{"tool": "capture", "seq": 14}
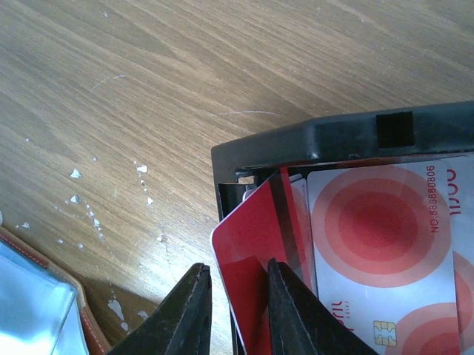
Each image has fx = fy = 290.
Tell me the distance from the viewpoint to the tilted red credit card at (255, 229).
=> 91 mm
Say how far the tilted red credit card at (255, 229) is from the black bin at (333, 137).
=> 43 mm
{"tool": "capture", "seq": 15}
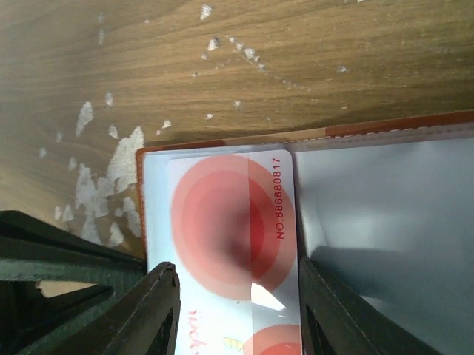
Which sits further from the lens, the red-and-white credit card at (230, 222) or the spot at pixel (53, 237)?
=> the spot at pixel (53, 237)
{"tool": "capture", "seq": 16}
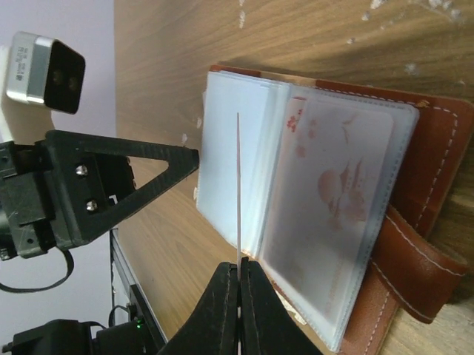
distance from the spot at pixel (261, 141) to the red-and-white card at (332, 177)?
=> 50 mm
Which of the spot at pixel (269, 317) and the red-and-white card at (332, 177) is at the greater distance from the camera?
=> the red-and-white card at (332, 177)
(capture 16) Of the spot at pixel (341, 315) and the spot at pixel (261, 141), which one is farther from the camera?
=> the spot at pixel (261, 141)
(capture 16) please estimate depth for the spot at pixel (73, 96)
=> 212 mm
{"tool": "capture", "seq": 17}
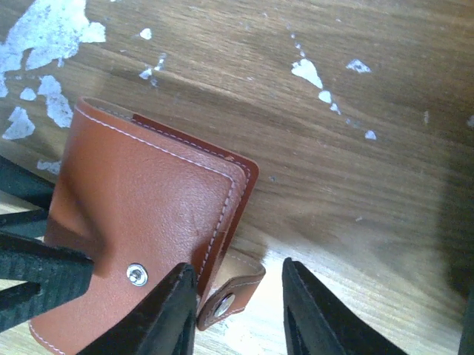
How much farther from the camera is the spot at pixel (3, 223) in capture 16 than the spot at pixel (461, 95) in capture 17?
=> 69 mm
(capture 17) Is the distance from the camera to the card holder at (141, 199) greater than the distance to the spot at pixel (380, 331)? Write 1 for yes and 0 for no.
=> 0
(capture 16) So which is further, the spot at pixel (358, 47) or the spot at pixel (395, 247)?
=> the spot at pixel (358, 47)
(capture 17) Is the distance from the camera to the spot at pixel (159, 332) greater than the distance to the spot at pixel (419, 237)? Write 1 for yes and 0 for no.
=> 0
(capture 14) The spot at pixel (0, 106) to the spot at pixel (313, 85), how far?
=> 191 mm
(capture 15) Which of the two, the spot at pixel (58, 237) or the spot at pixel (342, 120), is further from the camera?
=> the spot at pixel (58, 237)
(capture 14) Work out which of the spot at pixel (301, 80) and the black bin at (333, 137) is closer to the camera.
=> the black bin at (333, 137)
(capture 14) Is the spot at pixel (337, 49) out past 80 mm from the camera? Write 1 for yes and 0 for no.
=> 1
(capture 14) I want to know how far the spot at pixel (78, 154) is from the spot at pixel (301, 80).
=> 132 mm
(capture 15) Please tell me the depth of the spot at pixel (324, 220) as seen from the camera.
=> 91 mm
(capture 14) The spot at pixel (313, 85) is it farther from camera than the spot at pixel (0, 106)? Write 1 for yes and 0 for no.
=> 0
